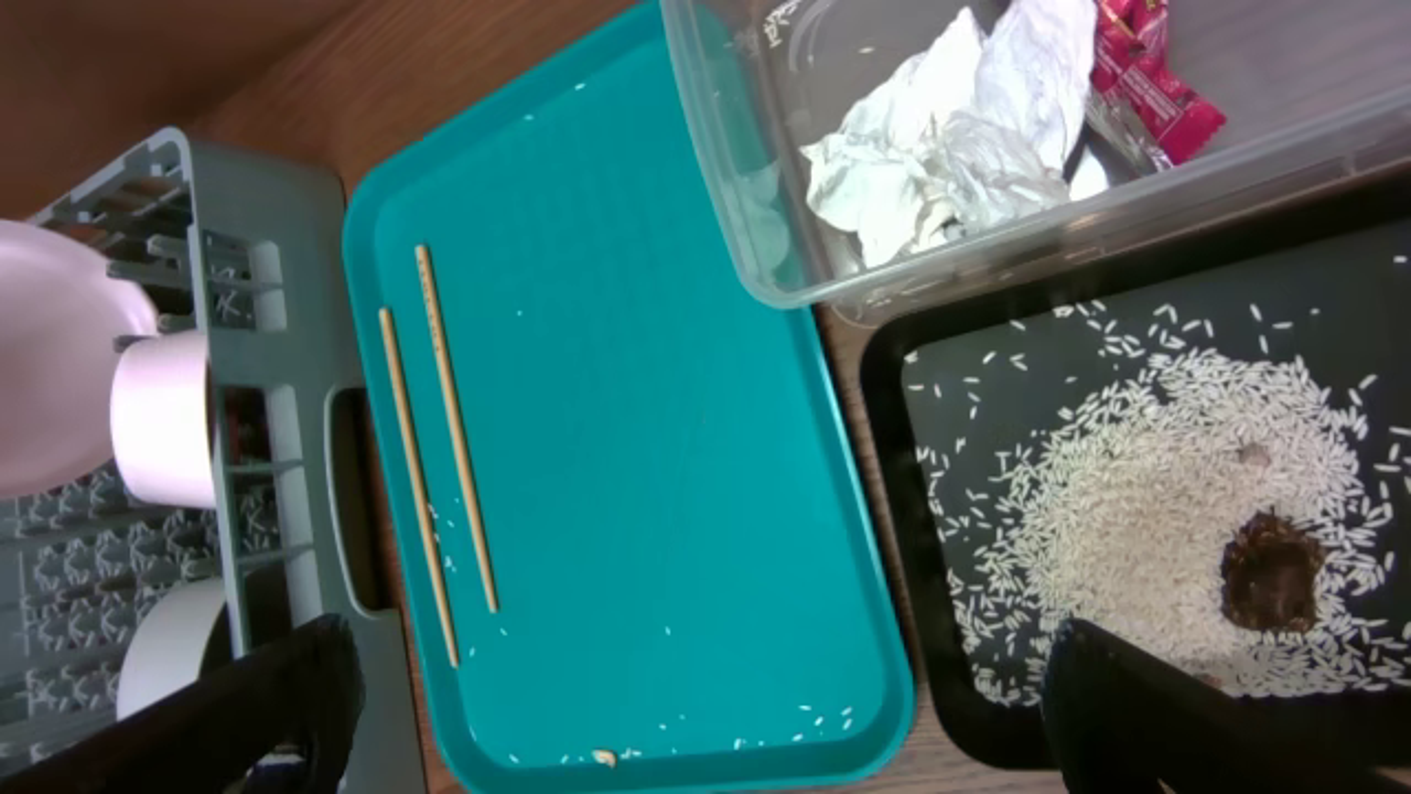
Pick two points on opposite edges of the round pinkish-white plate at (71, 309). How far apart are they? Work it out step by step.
Physical span: about 16.0 cm
Edges: (78, 243), (78, 475)
Span in pixels = 475 - 243 = 232 px
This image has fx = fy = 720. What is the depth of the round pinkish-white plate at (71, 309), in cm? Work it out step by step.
Distance = focal length * physical span / span in pixels = 720 * 16.0 / 232 = 49.7 cm
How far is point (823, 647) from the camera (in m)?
0.344
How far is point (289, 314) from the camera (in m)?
0.458
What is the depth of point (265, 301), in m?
0.451
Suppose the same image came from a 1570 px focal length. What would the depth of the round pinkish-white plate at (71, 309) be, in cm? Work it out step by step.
Distance = focal length * physical span / span in pixels = 1570 * 16.0 / 232 = 108.3 cm
